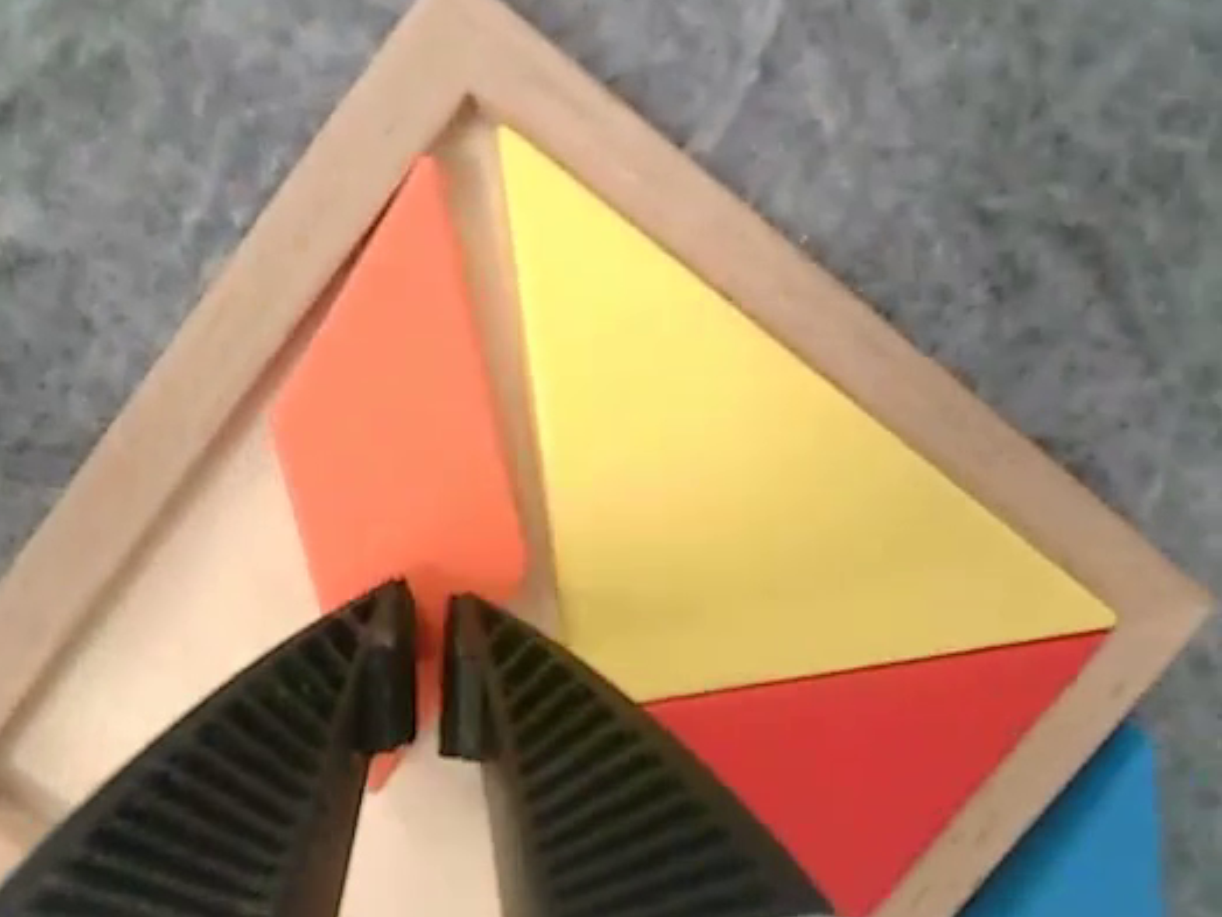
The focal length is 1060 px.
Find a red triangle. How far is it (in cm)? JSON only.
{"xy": [878, 754], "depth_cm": 13.9}
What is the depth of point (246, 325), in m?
0.13
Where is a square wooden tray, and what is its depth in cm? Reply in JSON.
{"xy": [180, 439], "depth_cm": 13.0}
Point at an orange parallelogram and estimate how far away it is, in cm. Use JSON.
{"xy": [397, 451], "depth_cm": 13.1}
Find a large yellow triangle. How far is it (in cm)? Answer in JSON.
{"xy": [714, 474], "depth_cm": 13.2}
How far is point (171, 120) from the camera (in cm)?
12.4
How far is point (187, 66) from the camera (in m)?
0.12
